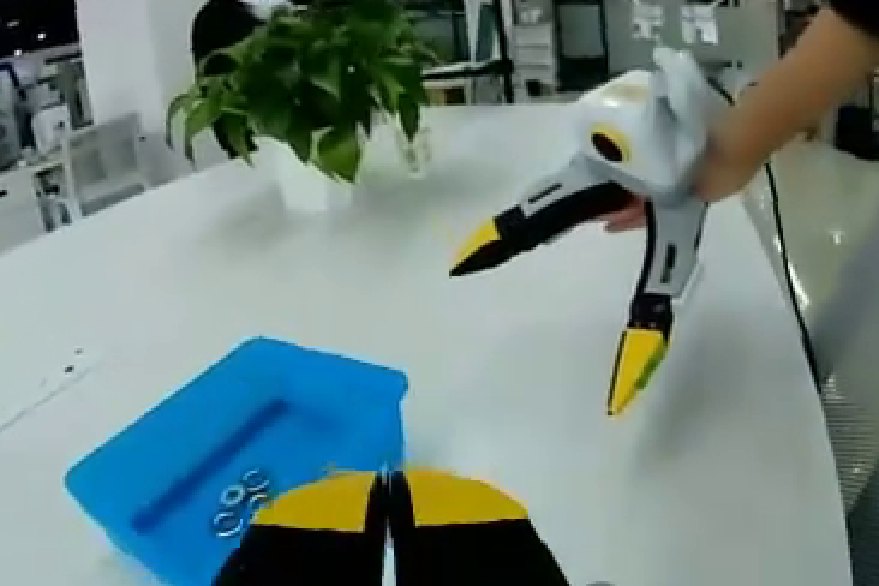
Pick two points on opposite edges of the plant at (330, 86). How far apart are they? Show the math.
Real size ~ 31.0 cm
Edge pixels: (235, 150), (414, 30)
Size in pixels = sqrt((414 - 235)**2 + (150 - 30)**2) = 216 px
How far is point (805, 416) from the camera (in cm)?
23.1
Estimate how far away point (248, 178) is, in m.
1.057
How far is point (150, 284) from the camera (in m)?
0.573
